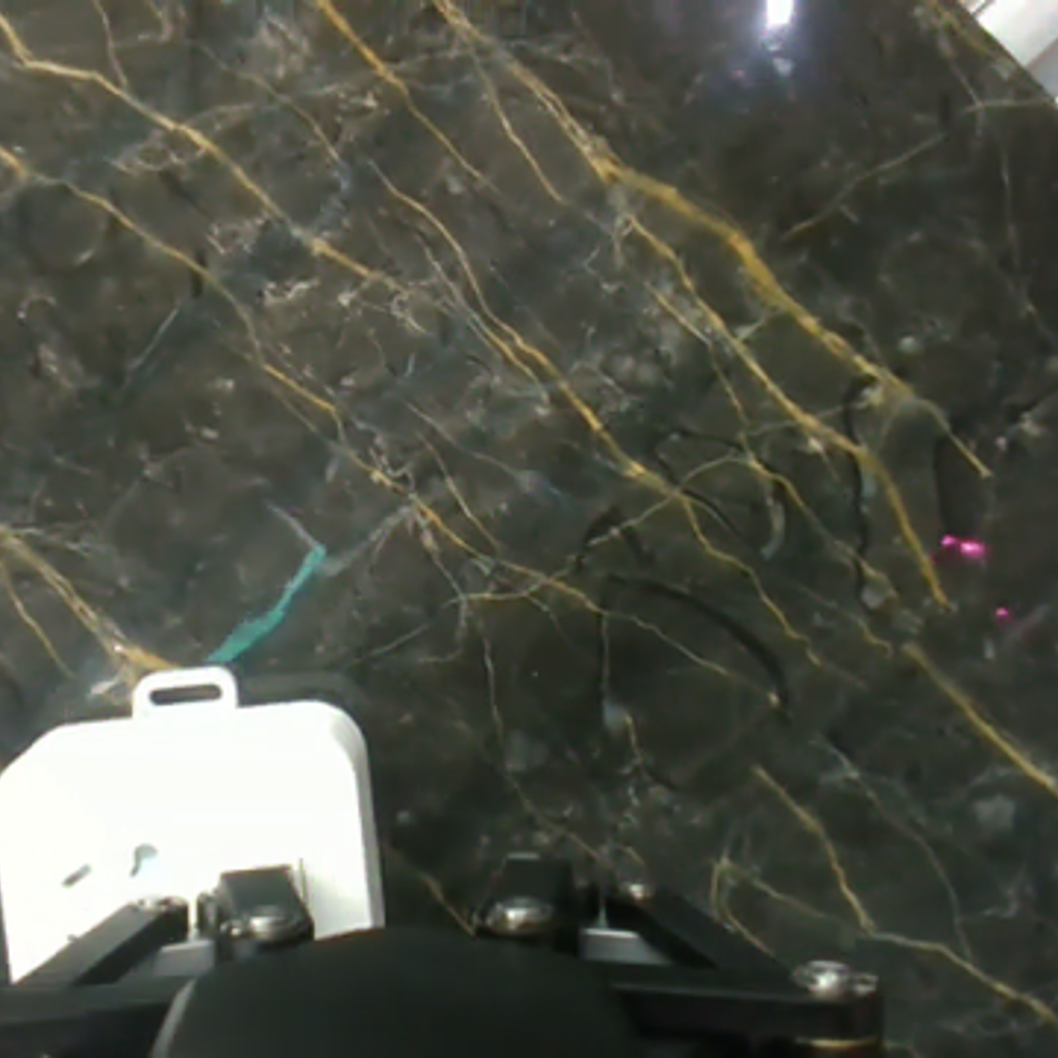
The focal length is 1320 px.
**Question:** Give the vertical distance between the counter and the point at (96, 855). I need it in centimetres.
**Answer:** It's 2.8cm up.

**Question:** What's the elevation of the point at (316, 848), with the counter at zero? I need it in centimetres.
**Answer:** It's 2.4cm up.

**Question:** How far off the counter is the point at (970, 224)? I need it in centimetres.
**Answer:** Its height is 0.0cm.

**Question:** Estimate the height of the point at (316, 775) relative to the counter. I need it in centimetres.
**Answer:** Its height is 2.4cm.

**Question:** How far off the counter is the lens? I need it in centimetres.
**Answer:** It's 27.6cm up.

